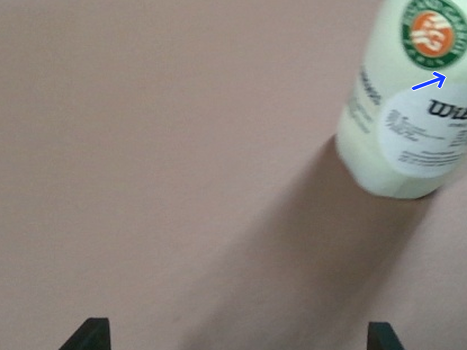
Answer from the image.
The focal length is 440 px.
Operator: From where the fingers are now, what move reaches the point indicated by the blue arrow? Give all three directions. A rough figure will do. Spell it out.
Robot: right eighty-two millimetres, up one hundred three millimetres, forward twenty millimetres
